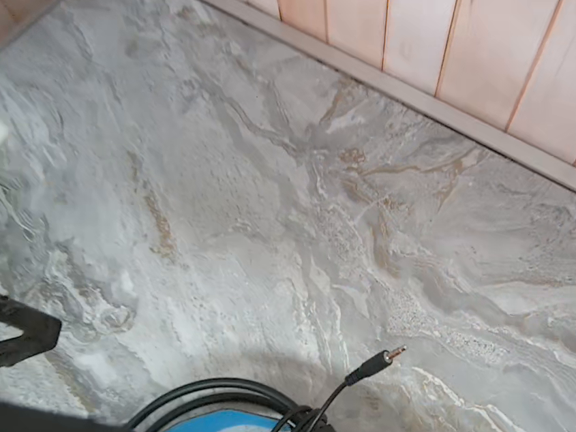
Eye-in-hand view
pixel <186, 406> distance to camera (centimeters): 32
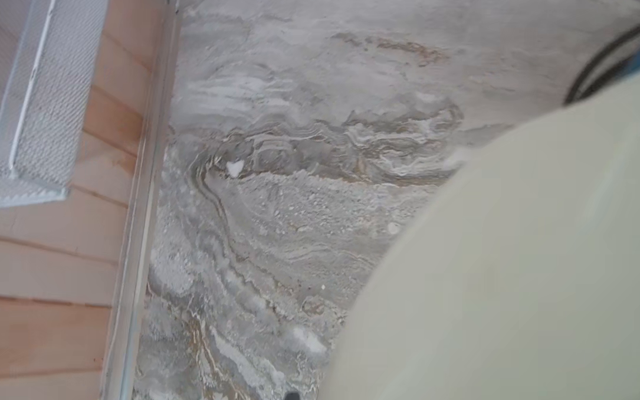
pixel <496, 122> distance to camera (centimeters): 32
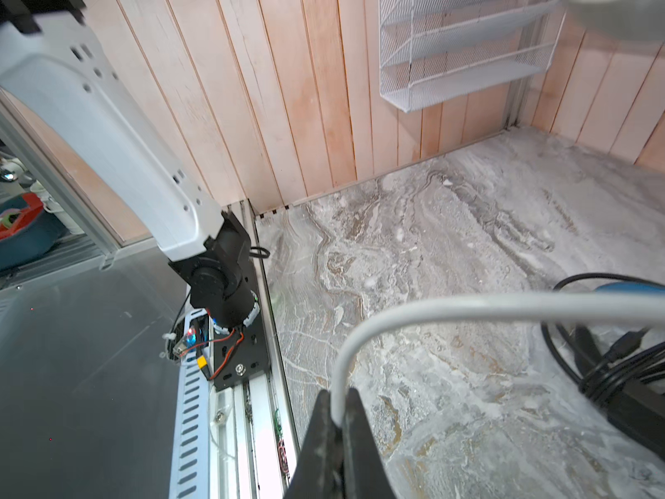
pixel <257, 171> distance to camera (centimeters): 64
